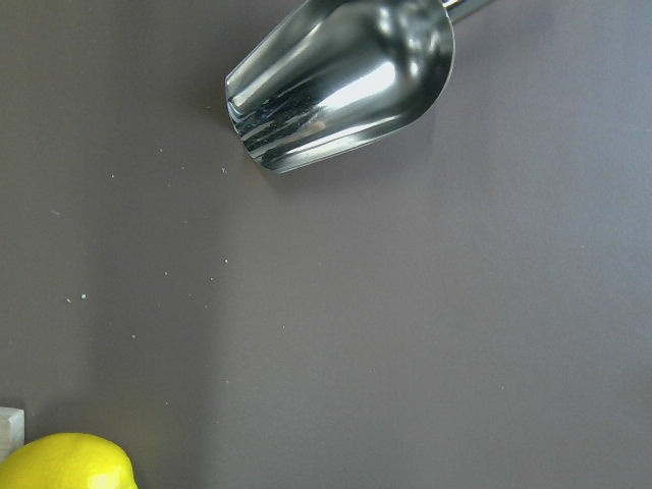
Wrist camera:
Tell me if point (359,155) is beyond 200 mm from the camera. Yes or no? yes
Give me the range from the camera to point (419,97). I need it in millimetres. 294 mm
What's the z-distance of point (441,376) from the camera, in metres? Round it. 0.34 m
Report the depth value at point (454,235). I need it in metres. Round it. 0.33 m
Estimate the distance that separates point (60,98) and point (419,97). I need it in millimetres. 239 mm
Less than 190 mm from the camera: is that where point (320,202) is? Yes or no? no
